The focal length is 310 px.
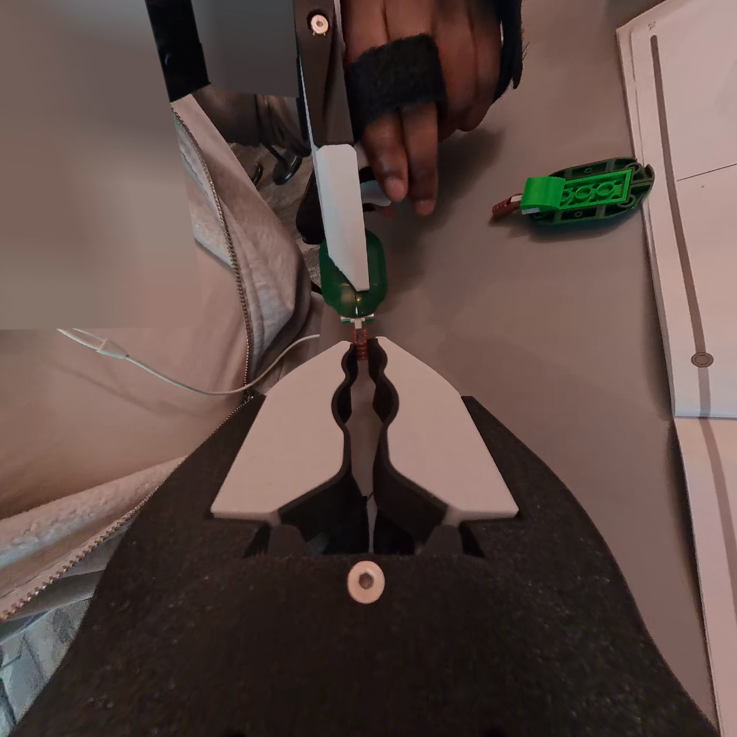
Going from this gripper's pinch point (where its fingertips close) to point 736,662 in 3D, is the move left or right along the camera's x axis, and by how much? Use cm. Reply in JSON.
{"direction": "right", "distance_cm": 10.5}

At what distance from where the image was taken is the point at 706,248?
11.2 centimetres

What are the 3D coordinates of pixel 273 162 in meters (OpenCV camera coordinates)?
(-0.639, -1.383, 2.072)

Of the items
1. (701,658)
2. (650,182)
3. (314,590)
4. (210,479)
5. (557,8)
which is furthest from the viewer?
(557,8)

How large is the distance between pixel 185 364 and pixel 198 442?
5.4 centimetres

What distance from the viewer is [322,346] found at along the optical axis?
0.22 meters

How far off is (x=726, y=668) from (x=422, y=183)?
0.637ft

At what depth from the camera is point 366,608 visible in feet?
0.15

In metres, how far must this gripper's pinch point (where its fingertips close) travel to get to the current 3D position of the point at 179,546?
0.10

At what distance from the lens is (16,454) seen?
0.15 metres

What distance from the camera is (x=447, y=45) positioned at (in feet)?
0.42

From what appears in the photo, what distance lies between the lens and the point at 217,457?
0.244ft

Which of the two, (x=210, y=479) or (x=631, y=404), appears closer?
(x=210, y=479)

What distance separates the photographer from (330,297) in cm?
14.0

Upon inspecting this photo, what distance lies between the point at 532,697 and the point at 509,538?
2.3 cm

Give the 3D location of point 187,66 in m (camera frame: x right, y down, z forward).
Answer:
(-0.089, -0.149, 0.152)

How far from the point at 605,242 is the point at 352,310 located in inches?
4.53

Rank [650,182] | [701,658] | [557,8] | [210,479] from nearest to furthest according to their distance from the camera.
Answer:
[210,479] → [701,658] → [650,182] → [557,8]

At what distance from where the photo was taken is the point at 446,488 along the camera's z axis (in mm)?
68

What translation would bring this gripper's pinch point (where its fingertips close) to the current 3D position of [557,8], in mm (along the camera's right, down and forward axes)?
(114, -205, 41)

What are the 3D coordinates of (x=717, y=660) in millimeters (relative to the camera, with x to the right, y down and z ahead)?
(100, 84, 89)

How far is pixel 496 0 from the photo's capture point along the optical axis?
0.13m

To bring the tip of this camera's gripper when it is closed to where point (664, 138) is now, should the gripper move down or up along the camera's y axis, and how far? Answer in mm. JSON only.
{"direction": "up", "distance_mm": 88}

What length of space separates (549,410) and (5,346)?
26.0cm

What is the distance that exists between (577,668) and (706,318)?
0.397 feet

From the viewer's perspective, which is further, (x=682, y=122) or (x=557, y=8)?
(x=557, y=8)

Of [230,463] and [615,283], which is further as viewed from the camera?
[615,283]
